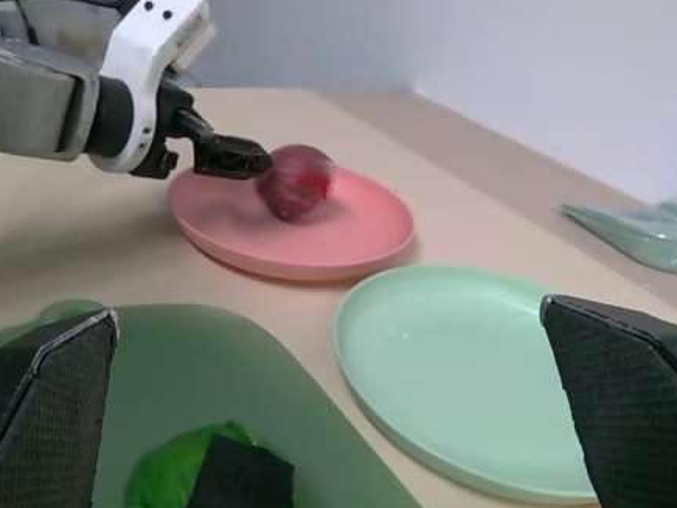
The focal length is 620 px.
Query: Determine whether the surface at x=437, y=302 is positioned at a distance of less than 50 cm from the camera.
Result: Yes
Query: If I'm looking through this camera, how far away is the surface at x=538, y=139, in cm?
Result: Around 75.0 cm
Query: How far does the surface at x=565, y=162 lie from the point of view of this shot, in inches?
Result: Around 28.7 in
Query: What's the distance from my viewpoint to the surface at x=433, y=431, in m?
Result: Around 0.314 m
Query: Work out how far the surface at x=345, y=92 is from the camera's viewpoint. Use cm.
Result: Around 89.1 cm
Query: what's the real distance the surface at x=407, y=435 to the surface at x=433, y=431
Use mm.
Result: Around 27 mm
